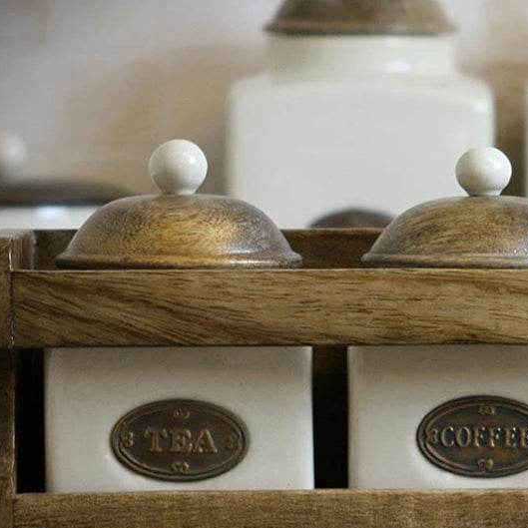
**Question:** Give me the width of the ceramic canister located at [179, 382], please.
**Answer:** I'd say 0.101m.

